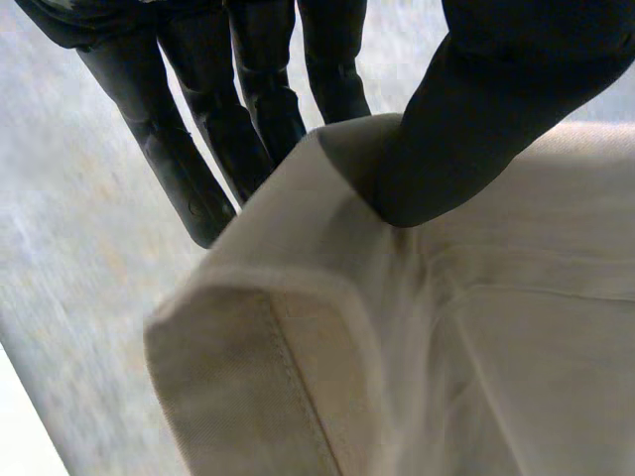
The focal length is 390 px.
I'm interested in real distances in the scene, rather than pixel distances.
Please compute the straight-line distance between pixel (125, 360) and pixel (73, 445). 16.5 cm
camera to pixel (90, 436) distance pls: 68.4 cm
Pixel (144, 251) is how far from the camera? 73.0 cm
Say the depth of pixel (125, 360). 70.6 cm
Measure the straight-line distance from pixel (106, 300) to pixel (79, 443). 25.2 cm
